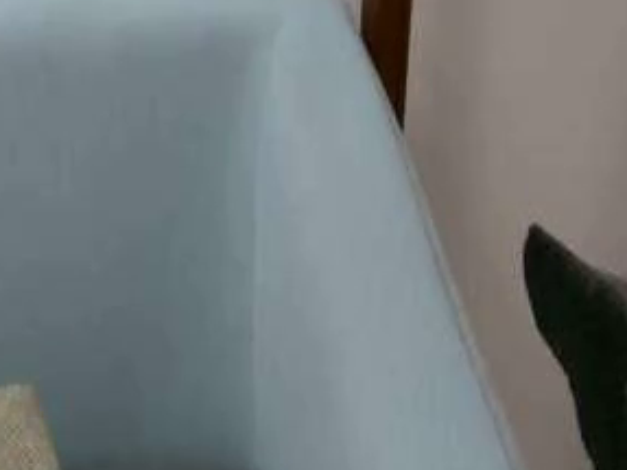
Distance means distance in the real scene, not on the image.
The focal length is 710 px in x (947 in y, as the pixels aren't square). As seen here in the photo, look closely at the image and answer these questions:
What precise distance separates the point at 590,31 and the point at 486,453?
652 mm

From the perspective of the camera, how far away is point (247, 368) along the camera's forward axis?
0.731m

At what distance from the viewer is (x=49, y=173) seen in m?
0.670

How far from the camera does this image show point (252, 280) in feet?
2.339

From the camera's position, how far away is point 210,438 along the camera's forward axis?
752mm

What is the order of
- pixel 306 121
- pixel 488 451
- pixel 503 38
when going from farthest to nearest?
pixel 503 38, pixel 306 121, pixel 488 451

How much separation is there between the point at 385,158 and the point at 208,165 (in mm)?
233

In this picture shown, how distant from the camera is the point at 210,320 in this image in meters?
0.733

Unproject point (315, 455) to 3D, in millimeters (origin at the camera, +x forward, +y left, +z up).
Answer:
(515, 0, -119)

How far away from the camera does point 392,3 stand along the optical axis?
2.238 feet

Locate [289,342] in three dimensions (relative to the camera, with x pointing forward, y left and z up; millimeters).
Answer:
(592, 22, -66)

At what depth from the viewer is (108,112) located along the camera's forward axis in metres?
0.674

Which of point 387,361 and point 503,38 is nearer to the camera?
point 387,361

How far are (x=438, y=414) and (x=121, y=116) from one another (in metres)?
0.411

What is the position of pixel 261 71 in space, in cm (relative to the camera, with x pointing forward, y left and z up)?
(69.1, 5.2, 11.8)

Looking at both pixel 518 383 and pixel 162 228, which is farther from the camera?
pixel 518 383

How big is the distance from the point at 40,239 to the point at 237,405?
0.241 m

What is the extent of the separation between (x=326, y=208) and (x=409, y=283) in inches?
4.03

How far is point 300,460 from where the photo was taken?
0.559m

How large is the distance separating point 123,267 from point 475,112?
1.505 feet

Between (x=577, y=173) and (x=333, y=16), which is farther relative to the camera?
(x=577, y=173)

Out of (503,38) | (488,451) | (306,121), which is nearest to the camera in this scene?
(488,451)

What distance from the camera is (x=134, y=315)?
714 mm
